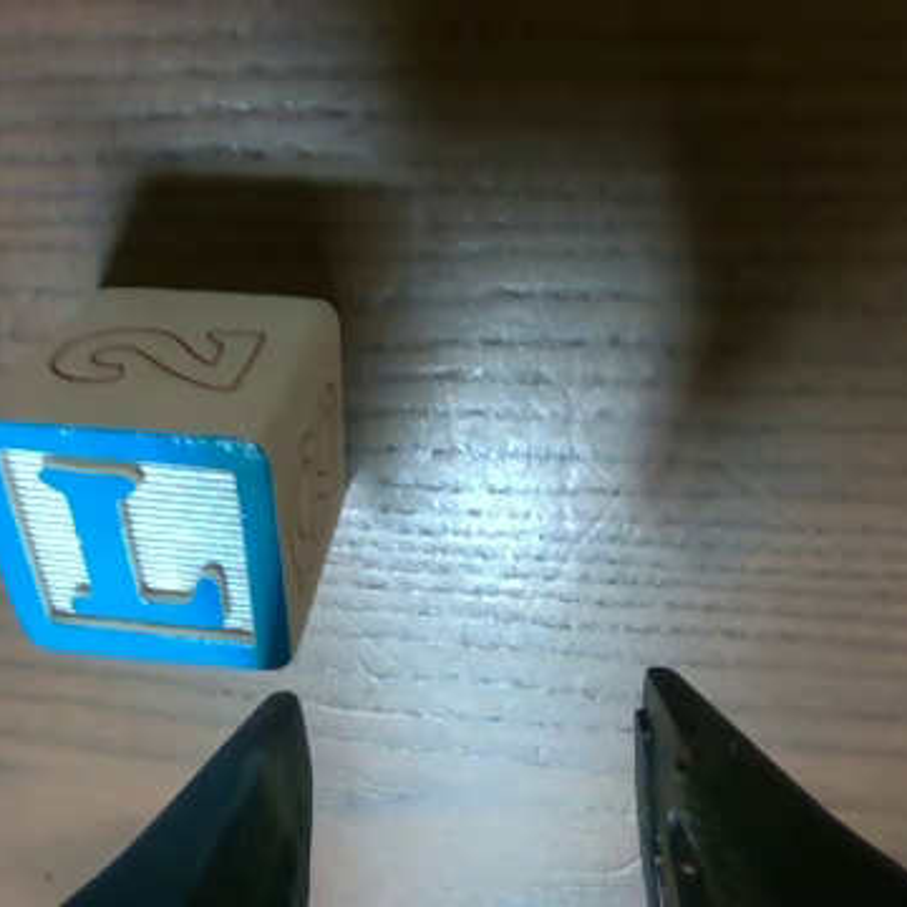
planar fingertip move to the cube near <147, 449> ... Left by 27 millimetres, up by 41 millimetres.
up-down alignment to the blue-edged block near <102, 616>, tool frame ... Up by 20 millimetres.
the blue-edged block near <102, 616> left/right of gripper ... Left.
